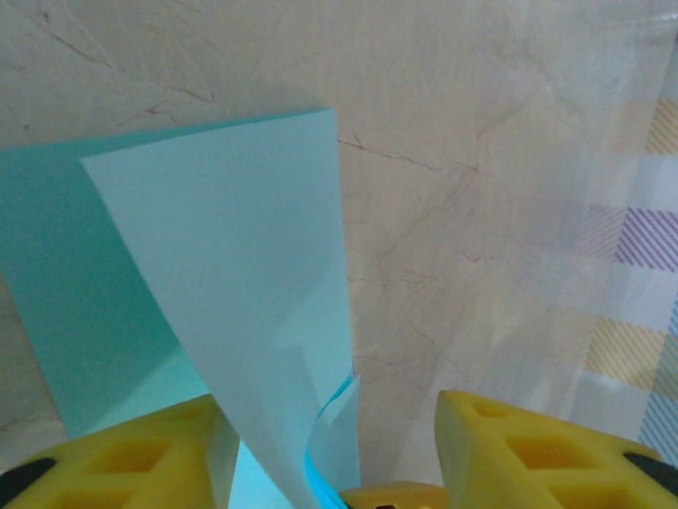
Q1. In the hand cam, gripper up or down to aim squarely at the paper near [227, 214]?
A1. up

Q2. How far to the left or right of where the gripper is pointing is the paper near [227, 214], in mm? Leave out the unit. Count right as positive.
A2. -29

Q3. How far is the paper near [227, 214] beyond where the jaws currently end, along the gripper axis, in mm? Leave out the unit.
A3. 36

